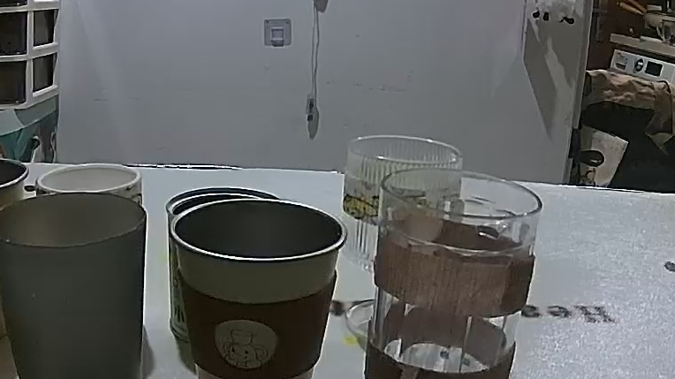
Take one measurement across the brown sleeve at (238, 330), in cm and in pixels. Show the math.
Actual size ≈ 6.6 cm
Opposite edges: (188, 330), (324, 331)
Size in the image = √((324 − 188)² + (331 − 330)²) = 136 px
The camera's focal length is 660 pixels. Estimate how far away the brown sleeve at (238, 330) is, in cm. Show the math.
Distance = focal length × actual size / size in the image = 660 × 6.6 / 136 = 32.0 cm
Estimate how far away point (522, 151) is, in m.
1.414
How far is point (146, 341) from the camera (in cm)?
41.4
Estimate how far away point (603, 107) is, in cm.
144.0
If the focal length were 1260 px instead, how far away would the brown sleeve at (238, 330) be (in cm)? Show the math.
Distance = focal length × actual size / size in the image = 1260 × 6.6 / 136 = 61.1 cm
